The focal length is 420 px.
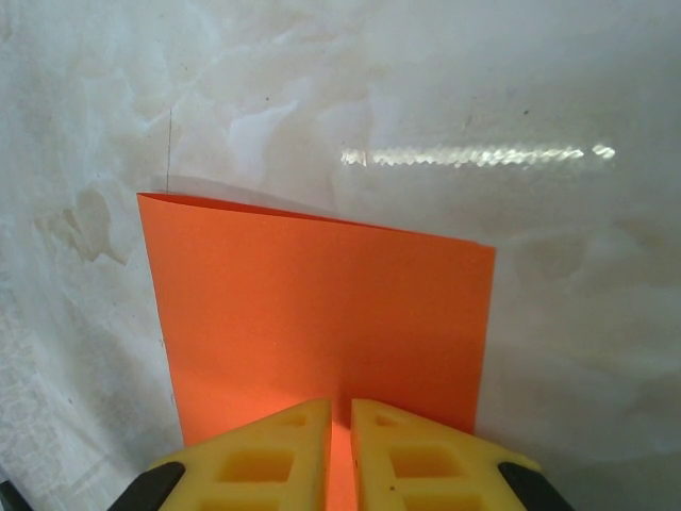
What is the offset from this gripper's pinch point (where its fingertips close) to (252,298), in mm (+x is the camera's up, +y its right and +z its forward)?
(26, -22, 10)

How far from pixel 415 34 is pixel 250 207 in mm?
51

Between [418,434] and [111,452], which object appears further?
[111,452]

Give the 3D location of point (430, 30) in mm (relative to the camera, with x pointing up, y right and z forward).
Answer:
(35, 14, 63)

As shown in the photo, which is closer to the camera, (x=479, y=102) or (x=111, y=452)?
(x=479, y=102)

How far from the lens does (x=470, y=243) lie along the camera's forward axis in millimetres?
67

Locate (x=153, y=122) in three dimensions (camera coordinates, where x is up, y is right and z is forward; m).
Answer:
(0.037, -0.050, 0.112)

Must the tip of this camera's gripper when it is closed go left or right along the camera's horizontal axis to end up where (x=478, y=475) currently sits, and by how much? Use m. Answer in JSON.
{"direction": "right", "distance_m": 0.019}

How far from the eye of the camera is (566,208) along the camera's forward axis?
0.059m

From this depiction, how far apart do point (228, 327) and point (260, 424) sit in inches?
1.66

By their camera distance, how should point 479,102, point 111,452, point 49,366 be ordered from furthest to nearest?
1. point 49,366
2. point 111,452
3. point 479,102

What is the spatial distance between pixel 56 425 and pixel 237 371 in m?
0.213

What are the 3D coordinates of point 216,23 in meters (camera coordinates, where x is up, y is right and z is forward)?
(0.051, -0.027, 0.089)

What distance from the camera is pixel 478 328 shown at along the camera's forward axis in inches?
2.78

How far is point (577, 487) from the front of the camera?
6.8cm

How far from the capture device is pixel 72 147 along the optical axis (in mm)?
144

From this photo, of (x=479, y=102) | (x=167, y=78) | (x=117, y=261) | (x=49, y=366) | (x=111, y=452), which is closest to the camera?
(x=479, y=102)

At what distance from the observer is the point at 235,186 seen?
0.099m

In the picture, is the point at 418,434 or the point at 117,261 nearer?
the point at 418,434

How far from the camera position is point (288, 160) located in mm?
87

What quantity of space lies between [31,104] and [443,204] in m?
0.167

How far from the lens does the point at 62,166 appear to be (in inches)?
6.03

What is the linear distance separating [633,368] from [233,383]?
9.7 centimetres

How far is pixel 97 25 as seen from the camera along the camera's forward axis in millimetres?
116

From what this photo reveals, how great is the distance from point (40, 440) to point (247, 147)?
1.031 ft

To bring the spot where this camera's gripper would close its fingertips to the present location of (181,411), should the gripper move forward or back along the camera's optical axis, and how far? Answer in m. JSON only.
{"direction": "forward", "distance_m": 0.052}

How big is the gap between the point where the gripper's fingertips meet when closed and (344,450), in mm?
13
